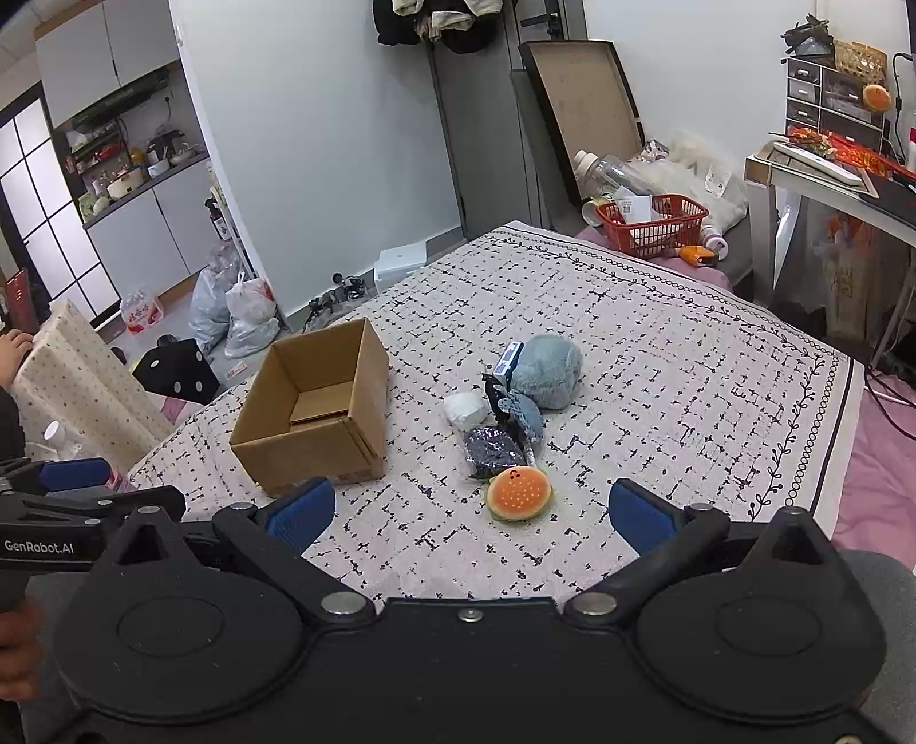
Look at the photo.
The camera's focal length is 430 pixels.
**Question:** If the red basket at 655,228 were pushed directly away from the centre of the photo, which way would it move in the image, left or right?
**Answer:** right

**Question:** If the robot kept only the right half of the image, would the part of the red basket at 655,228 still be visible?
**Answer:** yes

